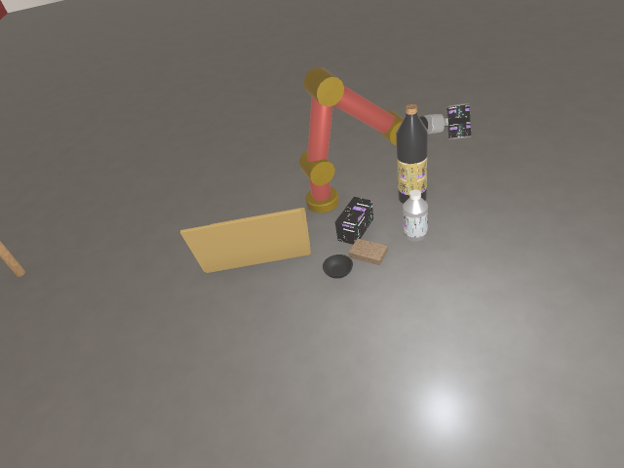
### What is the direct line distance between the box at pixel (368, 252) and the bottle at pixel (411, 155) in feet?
1.0 ft

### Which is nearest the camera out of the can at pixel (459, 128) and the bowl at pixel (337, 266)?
the bowl

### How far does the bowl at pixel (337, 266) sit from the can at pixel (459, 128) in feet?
2.1 ft

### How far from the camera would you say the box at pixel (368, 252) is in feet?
4.2 ft

